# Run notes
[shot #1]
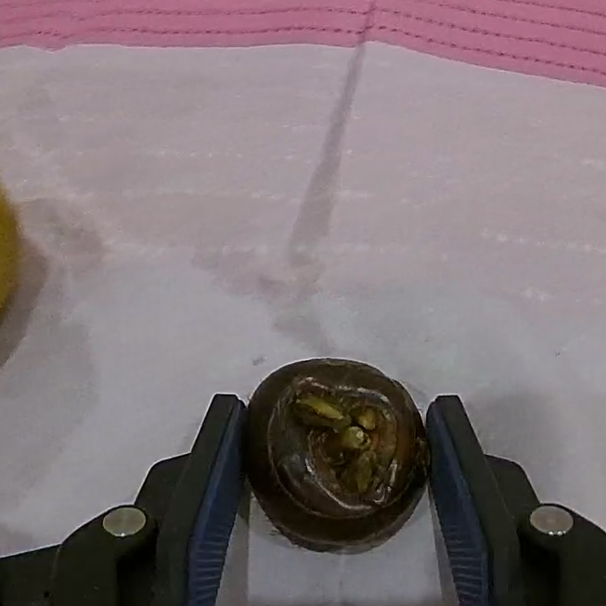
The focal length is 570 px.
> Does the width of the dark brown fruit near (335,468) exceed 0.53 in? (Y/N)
Y
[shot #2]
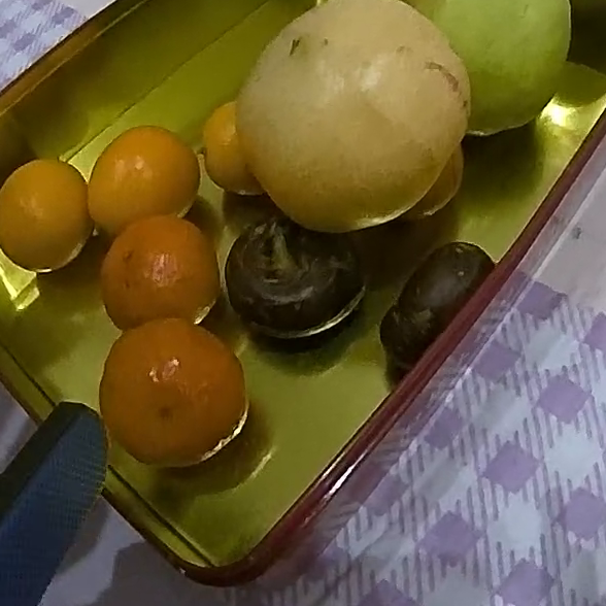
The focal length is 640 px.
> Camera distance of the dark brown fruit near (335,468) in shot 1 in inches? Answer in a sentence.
The depth is 3.7 in.
